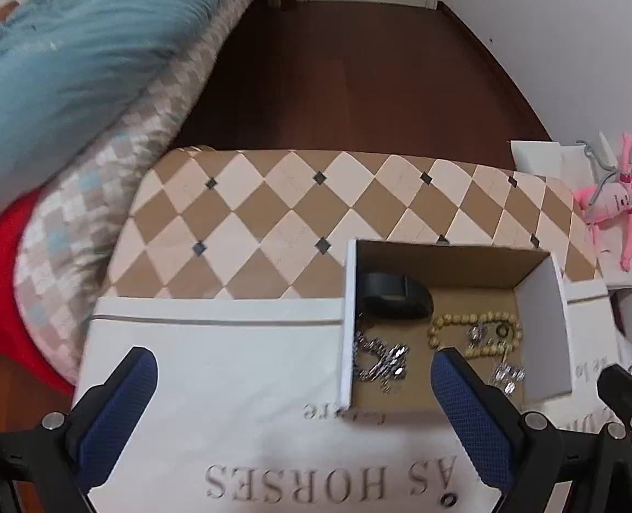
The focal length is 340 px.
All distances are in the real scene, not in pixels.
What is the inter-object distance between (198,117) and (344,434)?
1.155 metres

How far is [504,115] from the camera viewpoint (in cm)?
113.0

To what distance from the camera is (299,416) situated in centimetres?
24.3

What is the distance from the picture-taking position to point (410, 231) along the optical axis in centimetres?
32.5

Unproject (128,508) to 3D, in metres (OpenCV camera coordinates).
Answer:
(-0.154, 0.218, 0.192)

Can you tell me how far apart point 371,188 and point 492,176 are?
16.1cm

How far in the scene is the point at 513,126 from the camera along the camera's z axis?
109.7 centimetres

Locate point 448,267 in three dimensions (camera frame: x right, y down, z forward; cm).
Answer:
(10.9, 0.9, 26.1)

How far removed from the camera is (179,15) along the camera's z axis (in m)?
0.415

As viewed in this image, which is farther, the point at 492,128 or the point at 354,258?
the point at 492,128

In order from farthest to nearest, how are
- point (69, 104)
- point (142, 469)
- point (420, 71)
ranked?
point (420, 71) → point (69, 104) → point (142, 469)

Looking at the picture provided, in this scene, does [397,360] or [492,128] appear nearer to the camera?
[397,360]

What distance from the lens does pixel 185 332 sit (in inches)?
10.83

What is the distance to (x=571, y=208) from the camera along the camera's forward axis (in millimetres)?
344

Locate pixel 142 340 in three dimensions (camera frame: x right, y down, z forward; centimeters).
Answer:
(-15.7, 7.7, 26.9)

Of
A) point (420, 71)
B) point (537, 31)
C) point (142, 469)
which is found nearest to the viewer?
point (142, 469)

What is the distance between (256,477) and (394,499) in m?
0.111

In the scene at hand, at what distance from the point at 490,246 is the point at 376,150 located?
0.834 m

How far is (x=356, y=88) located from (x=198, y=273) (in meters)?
1.124

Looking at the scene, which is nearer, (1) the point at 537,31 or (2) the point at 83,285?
(2) the point at 83,285

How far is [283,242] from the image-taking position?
32.0cm

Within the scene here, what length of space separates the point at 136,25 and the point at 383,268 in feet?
1.547

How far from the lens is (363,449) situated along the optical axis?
230 mm
